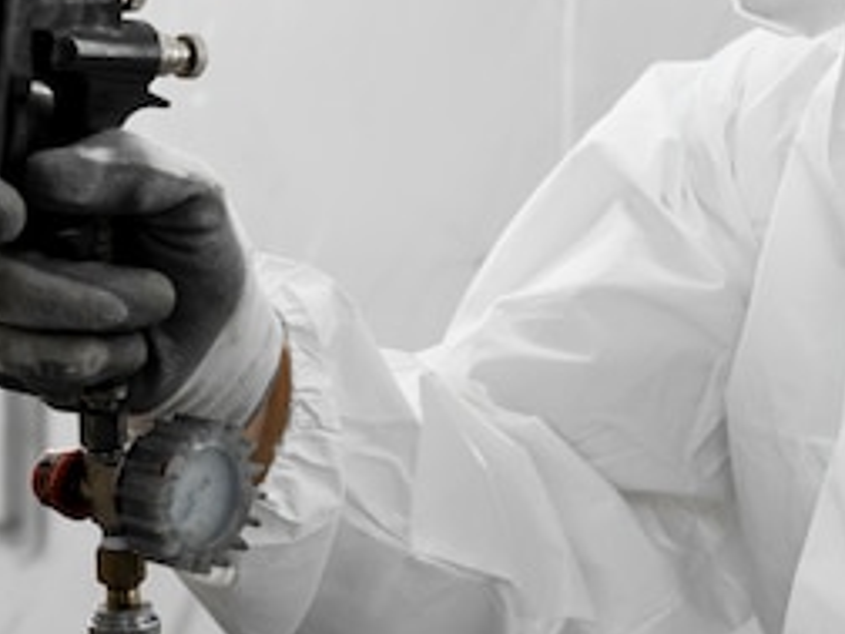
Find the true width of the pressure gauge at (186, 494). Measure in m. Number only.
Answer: 0.04
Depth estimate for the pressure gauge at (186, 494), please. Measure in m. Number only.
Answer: 1.22
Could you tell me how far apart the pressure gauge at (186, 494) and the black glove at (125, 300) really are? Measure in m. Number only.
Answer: 0.07
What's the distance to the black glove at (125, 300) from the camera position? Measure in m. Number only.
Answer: 1.24
